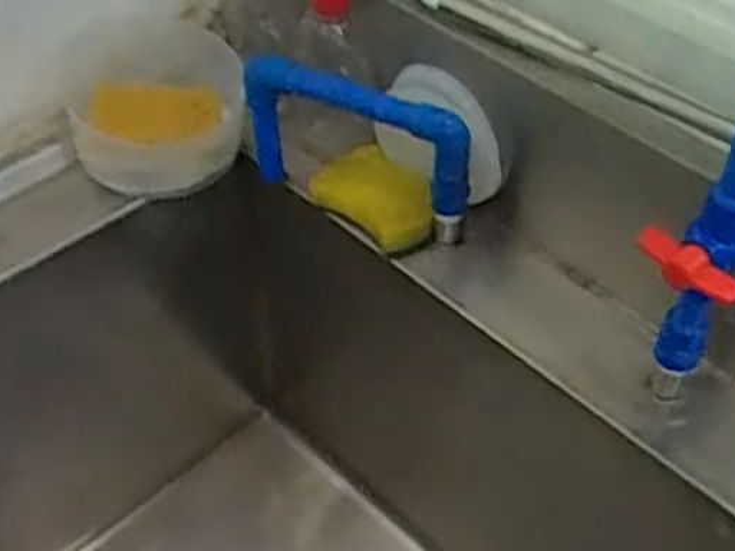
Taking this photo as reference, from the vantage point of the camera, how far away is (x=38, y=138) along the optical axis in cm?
77.5

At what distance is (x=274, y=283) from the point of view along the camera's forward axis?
3.007 feet

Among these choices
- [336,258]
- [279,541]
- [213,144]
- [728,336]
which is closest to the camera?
[728,336]

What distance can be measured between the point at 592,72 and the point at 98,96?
0.372 meters

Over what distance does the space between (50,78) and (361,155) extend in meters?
0.236

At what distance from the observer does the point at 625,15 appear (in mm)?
668

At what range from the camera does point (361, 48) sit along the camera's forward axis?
0.756 meters

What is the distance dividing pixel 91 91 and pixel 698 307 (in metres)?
0.466

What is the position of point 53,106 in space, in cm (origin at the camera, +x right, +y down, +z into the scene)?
(-23.7, -12.7, 74.7)

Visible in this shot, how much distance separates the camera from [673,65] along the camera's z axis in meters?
0.729

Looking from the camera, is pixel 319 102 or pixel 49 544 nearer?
pixel 319 102

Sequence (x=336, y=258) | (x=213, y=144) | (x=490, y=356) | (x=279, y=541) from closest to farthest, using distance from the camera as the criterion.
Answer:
(x=213, y=144)
(x=336, y=258)
(x=490, y=356)
(x=279, y=541)

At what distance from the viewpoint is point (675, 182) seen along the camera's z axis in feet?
2.005

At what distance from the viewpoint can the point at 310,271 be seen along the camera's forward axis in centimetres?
88.0

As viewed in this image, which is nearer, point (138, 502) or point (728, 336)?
point (728, 336)

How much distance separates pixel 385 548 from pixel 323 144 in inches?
17.94

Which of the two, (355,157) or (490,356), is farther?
(490,356)

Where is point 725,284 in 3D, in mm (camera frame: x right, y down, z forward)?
(197, 5, 525)

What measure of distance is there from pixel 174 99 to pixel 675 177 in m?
0.380

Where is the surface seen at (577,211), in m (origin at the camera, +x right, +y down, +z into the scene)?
(0.148, -0.045, 0.676)

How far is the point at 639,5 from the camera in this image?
0.681 m

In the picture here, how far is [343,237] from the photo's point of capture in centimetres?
80.3

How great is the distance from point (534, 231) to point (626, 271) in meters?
0.075
